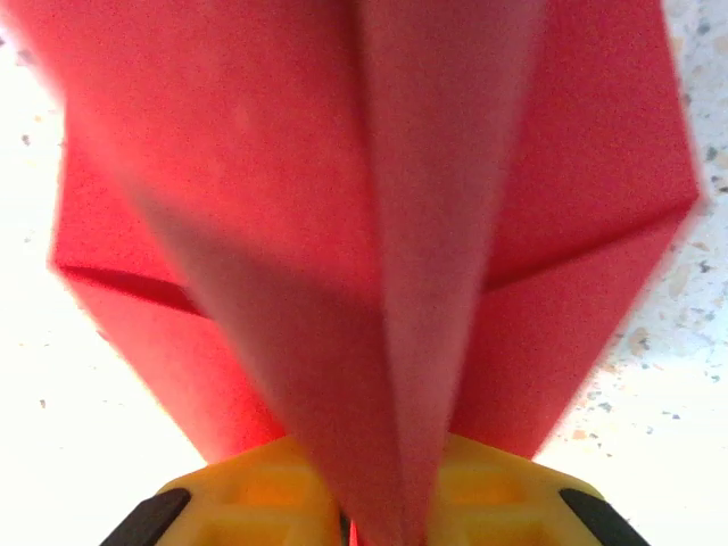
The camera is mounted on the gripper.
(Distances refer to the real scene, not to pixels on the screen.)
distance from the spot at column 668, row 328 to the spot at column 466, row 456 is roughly 4cm
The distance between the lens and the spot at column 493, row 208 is 7cm.
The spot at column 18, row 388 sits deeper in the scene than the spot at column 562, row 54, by 3cm.
